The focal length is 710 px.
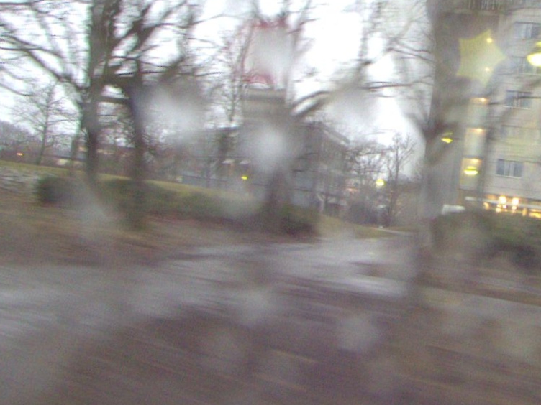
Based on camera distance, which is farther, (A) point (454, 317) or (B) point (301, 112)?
(A) point (454, 317)

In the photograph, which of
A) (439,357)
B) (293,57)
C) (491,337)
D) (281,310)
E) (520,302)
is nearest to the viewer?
(293,57)

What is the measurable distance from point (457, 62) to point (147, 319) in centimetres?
406

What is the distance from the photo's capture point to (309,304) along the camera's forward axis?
30.5 feet

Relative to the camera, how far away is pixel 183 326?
7066 millimetres

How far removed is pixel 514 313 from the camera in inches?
403

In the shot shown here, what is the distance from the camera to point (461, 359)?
677cm

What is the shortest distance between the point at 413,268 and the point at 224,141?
2008mm

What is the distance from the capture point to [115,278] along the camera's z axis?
10641mm

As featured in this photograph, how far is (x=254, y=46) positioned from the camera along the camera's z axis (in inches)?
251

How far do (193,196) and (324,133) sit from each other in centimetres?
128

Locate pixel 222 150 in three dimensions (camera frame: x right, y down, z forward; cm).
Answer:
(-41, -44, 647)

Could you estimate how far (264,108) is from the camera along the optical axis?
6.30m

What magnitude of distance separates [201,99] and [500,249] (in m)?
16.6

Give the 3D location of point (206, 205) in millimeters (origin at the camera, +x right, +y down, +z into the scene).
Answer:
(-544, 24, 6400)

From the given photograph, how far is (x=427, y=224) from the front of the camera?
598 cm

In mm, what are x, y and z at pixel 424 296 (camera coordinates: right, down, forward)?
(1312, 770, 5931)

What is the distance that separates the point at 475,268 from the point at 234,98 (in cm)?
1478

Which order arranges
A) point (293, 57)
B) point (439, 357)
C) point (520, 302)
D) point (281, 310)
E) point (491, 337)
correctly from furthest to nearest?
point (520, 302) → point (281, 310) → point (491, 337) → point (439, 357) → point (293, 57)

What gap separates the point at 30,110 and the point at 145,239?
500 inches

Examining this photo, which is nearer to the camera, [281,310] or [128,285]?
[281,310]

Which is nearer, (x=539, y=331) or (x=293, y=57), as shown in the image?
(x=293, y=57)

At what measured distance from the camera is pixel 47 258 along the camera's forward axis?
39.1 ft
